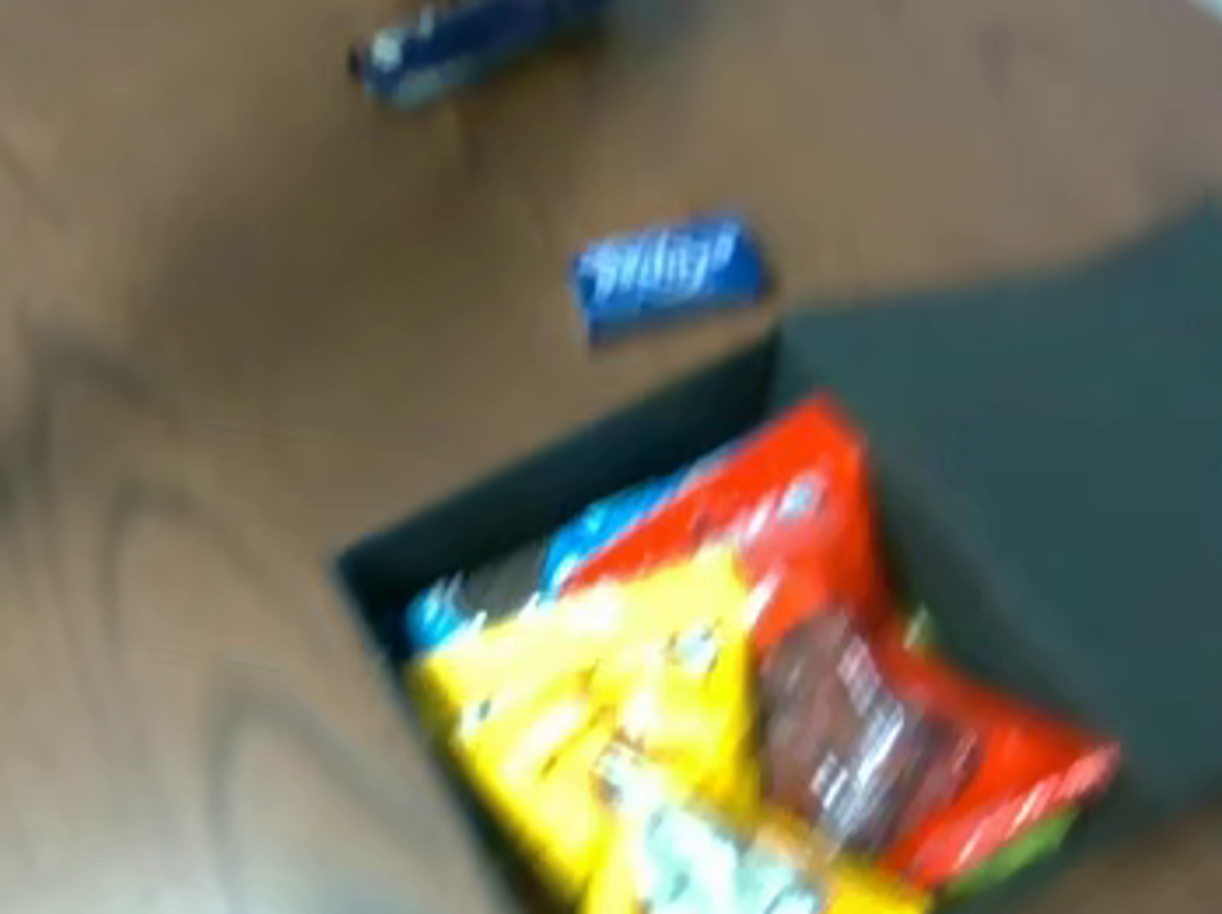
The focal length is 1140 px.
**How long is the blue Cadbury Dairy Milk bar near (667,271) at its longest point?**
I'd say 78 millimetres.

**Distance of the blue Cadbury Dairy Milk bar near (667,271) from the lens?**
482 millimetres.

